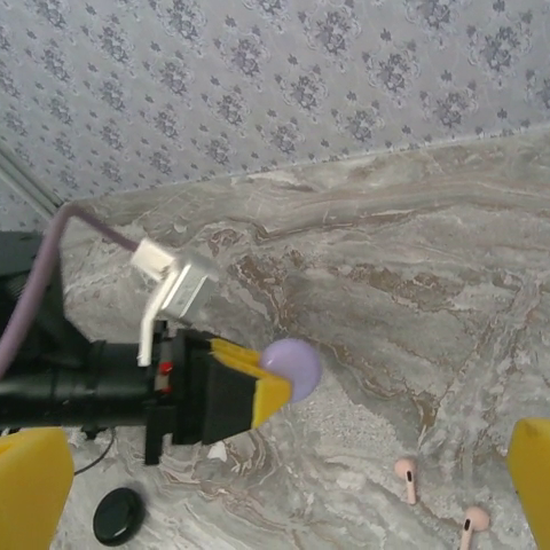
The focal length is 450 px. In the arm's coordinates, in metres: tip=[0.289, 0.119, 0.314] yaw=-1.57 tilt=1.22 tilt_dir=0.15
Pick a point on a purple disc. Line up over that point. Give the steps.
Purple disc: pixel (289, 358)
Going straight down, the gripper lands: below the picture
Gap right in the picture ≈ -0.069 m
Gap up in the picture ≈ 0.143 m
Picture right, in the arm's axes = (cos(yaw), sin(yaw)) = (cos(-1.57), sin(-1.57)) = (0.001, -1.000)
Picture up, in the arm's axes = (-sin(yaw), cos(yaw)) = (1.000, 0.001)
Move = gap right × picture right + gap up × picture up = -0.069 × (0.001, -1.000) + 0.143 × (1.000, 0.001) = (0.143, 0.069) m
New position = tip + move = (0.289, 0.119) + (0.143, 0.069) = (0.432, 0.188) m
Length of the move = √(0.143² + 0.069²) = 0.159 m
Lined up already (within 0.02 m)? 0.159 ≥ 0.02, so no
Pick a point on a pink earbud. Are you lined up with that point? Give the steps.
Pink earbud: pixel (403, 466)
Going straight down, the gripper lands: below the picture
Gap right in the picture ≈ -0.015 m
Gap up in the picture ≈ 0.090 m
Picture right, in the arm's axes = (cos(yaw), sin(yaw)) = (cos(-1.57), sin(-1.57)) = (0.001, -1.000)
Picture up, in the arm's axes = (-sin(yaw), cos(yaw)) = (1.000, 0.001)
Move = gap right × picture right + gap up × picture up = -0.015 × (0.001, -1.000) + 0.090 × (1.000, 0.001) = (0.090, 0.015) m
New position = tip + move = (0.289, 0.119) + (0.090, 0.015) = (0.379, 0.134) m
Length of the move = √(0.090² + 0.015²) = 0.091 m
Lined up (within 0.02 m)? 0.091 ≥ 0.02, so no
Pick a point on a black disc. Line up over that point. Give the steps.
Black disc: pixel (120, 510)
Going straight down, the gripper lands: below the picture
Gap right in the picture ≈ -0.277 m
Gap up in the picture ≈ 0.084 m
Picture right, in the arm's axes = (cos(yaw), sin(yaw)) = (cos(-1.57), sin(-1.57)) = (0.001, -1.000)
Picture up, in the arm's axes = (-sin(yaw), cos(yaw)) = (1.000, 0.001)
Move = gap right × picture right + gap up × picture up = -0.277 × (0.001, -1.000) + 0.084 × (1.000, 0.001) = (0.084, 0.277) m
New position = tip + move = (0.289, 0.119) + (0.084, 0.277) = (0.373, 0.396) m
Length of the move = √(0.084² + 0.277²) = 0.289 m
Lined up already (within 0.02 m)? 0.289 ≥ 0.02, so no
